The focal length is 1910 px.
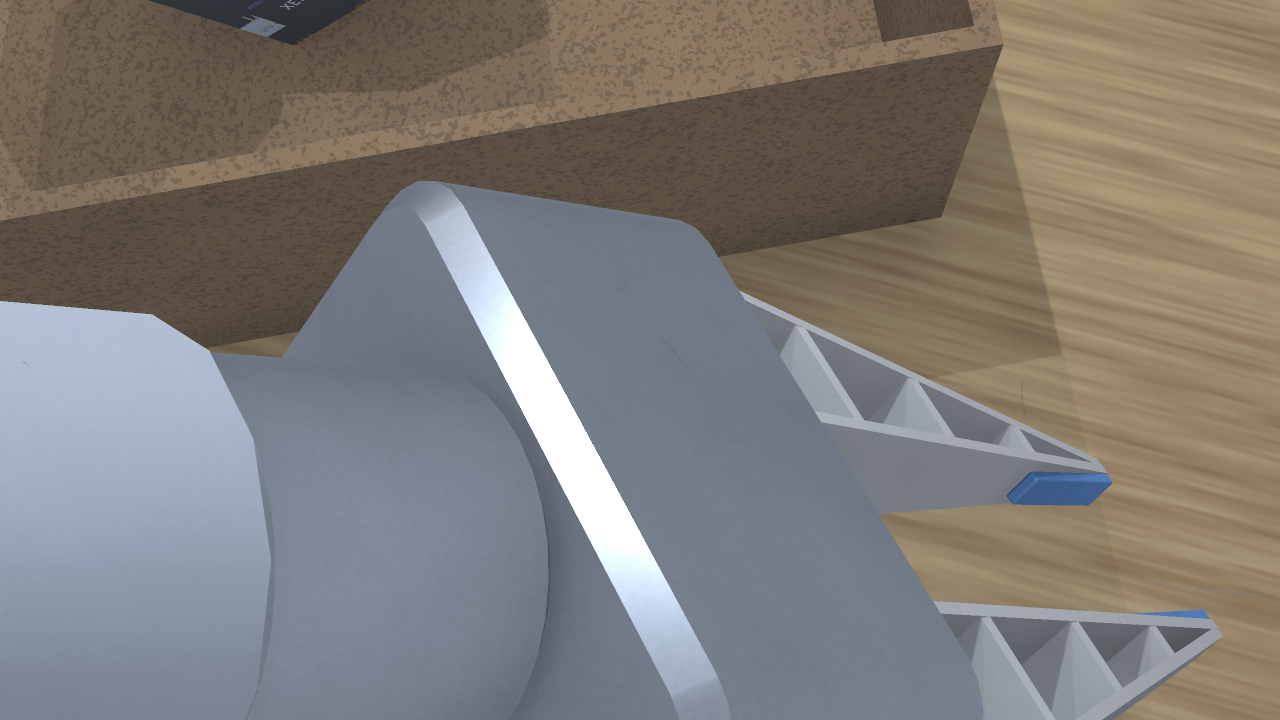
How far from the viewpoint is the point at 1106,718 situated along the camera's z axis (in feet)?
1.00

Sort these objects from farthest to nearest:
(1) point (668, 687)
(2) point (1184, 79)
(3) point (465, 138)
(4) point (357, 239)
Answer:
(2) point (1184, 79)
(4) point (357, 239)
(3) point (465, 138)
(1) point (668, 687)

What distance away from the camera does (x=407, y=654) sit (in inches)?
8.41

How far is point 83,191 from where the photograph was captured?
0.45m

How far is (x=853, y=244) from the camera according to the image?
1.850ft

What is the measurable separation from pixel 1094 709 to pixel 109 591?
16.9 centimetres

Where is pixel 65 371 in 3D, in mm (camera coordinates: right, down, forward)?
(-58, 1, 192)

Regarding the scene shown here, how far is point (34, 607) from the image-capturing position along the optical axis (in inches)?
7.02

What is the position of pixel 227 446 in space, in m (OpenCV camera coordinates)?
(-0.043, 0.009, 0.197)

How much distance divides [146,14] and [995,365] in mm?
279

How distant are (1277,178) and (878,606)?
1.207ft

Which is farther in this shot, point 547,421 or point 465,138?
point 465,138

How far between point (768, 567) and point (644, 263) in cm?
5.5

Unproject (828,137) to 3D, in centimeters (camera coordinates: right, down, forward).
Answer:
(4.8, -5.7, 48.8)

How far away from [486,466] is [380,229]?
0.162ft

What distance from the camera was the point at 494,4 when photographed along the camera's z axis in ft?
1.92

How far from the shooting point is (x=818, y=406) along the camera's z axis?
31.9cm

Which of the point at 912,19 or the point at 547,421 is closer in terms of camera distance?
the point at 547,421

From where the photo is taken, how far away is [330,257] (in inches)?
19.96

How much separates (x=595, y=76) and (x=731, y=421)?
0.34 m

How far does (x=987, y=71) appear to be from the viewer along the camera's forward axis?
46.4cm

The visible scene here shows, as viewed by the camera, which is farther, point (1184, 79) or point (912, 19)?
point (1184, 79)

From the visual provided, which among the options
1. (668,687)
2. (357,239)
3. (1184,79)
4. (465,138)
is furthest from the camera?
(1184,79)
